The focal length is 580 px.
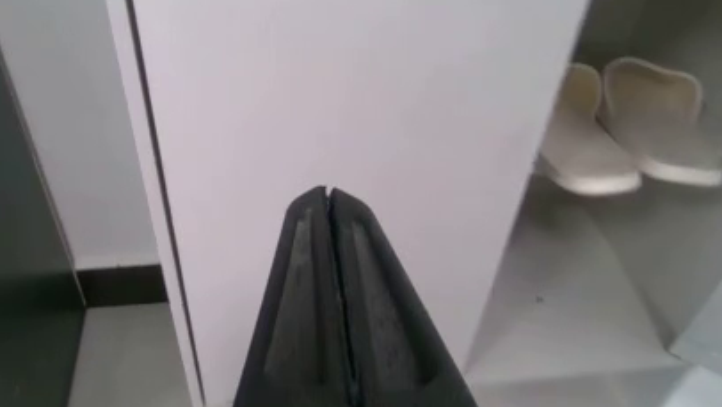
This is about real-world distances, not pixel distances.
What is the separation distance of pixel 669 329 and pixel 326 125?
43.9 centimetres

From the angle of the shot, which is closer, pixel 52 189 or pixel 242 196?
pixel 242 196

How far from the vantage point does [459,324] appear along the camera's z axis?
1.626ft

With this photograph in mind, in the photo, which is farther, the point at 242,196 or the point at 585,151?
the point at 585,151

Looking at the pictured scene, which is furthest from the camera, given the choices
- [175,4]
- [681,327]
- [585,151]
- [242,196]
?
[681,327]

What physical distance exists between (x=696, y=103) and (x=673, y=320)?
0.21 metres

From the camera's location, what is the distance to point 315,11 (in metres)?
0.30

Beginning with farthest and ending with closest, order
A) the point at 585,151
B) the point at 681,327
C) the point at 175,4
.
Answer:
the point at 681,327 → the point at 585,151 → the point at 175,4

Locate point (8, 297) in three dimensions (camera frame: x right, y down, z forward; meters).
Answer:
(-0.322, 0.085, 0.496)

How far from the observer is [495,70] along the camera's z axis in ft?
1.14

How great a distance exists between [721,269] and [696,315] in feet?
0.17

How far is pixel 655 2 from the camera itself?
2.061 feet

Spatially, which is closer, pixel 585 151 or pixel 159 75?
pixel 159 75

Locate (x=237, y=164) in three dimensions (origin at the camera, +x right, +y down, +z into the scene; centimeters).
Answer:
(-7.5, -2.3, 34.9)

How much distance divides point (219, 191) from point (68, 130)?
32.4cm

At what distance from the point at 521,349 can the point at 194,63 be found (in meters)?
0.44

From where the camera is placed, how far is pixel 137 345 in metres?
0.70

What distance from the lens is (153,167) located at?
335mm

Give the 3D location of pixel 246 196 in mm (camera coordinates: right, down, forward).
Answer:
(-73, -4, 365)

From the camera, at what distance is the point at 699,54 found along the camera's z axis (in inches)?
22.48

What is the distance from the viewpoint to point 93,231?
0.67 metres

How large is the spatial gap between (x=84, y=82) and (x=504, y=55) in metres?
0.41

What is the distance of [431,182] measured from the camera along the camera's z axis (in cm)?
39.2
